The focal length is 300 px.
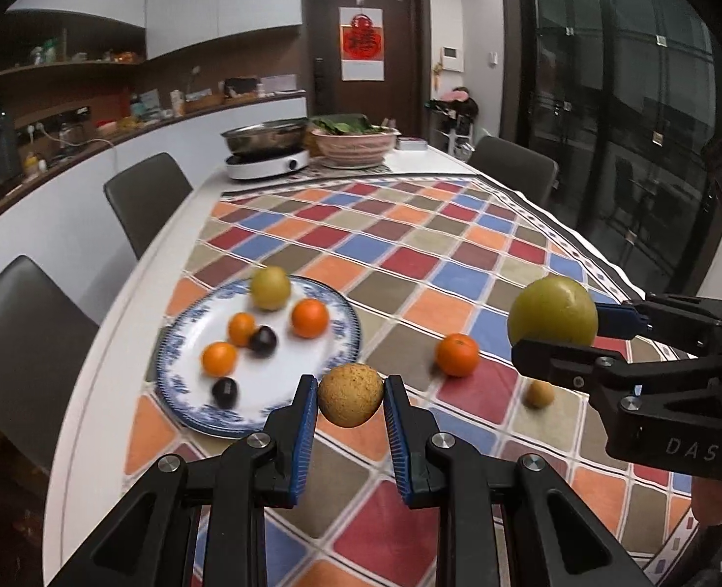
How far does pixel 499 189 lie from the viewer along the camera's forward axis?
71.7 cm

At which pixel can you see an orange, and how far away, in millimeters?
(457, 355), 250 millimeters

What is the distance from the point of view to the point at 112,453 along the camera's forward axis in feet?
0.589

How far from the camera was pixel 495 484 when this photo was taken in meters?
0.062

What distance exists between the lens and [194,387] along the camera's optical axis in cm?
24.3

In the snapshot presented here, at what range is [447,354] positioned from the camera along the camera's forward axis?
254mm

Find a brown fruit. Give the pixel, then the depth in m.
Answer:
(350, 394), 0.108 m

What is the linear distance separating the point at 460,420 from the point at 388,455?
0.224 ft

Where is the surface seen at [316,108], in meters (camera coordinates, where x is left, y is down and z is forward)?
(0.327, -1.439, 2.024)

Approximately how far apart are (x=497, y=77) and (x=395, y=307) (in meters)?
2.058

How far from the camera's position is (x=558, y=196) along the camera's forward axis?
4.870 feet

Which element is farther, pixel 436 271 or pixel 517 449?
pixel 436 271

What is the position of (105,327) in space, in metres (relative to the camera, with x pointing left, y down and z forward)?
(0.358, 0.043, 0.310)

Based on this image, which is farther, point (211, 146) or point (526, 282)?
point (211, 146)

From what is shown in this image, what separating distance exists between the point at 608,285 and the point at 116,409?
0.704 meters

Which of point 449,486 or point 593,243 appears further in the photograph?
point 593,243

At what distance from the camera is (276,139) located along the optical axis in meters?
0.696

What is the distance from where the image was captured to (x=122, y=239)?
0.953 m

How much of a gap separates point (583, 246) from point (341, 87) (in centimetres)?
219.4
